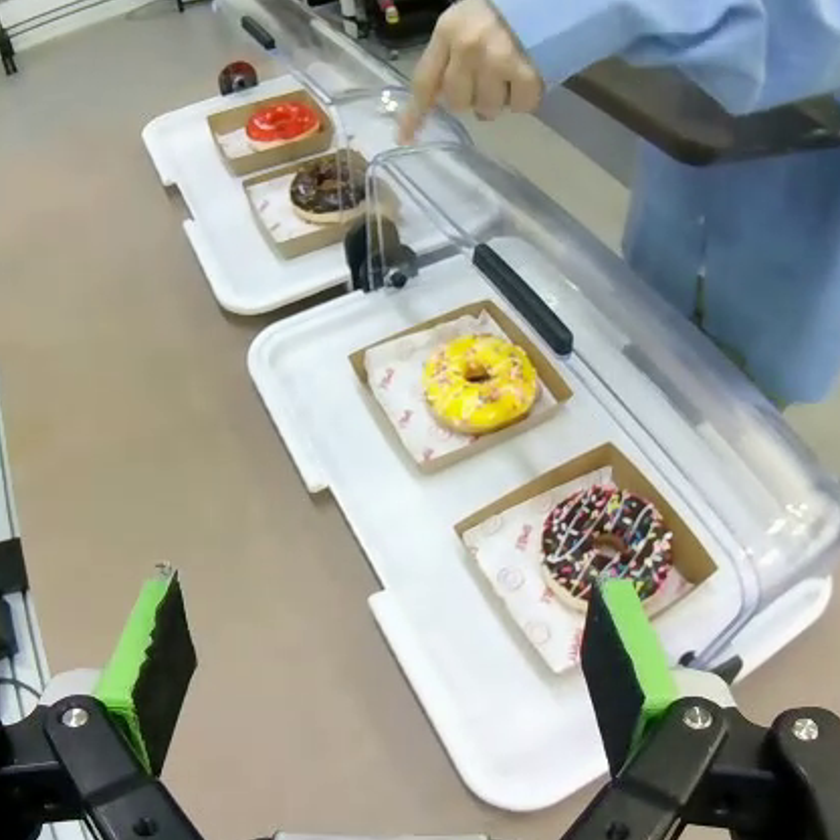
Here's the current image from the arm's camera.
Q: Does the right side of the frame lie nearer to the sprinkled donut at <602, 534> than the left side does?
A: yes
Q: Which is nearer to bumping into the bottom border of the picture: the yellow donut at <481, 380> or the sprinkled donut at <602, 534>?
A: the sprinkled donut
